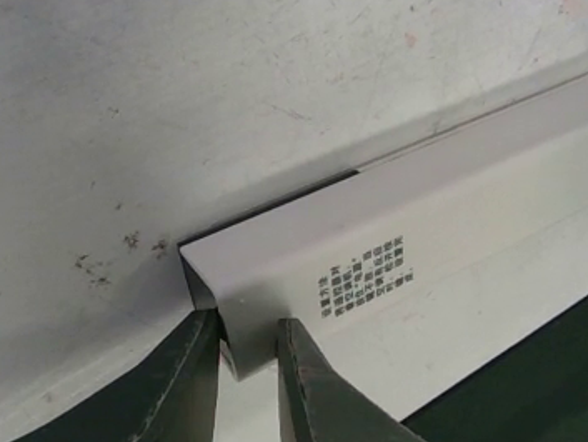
pixel (194, 431) depth estimate (mm): 106
lens-to-pixel (127, 312) distance (mm): 155
pixel (473, 157) distance to camera (mm): 167
